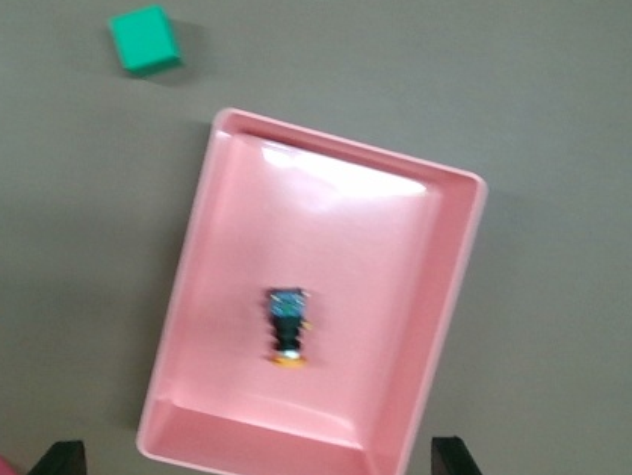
Operator: Compute the depth of the tray at (362, 285) in camera coordinates.
Robot: 24.4 in
Operator: Quick one: depth of the button at (291, 327)?
Robot: 23.0 in
Operator: is pixel (210, 197) nearer to camera compared to pixel (626, 410)
(Y/N)
Robot: Y
Operator: distance from camera to the green cube at (145, 37)?
Robot: 20.9 in
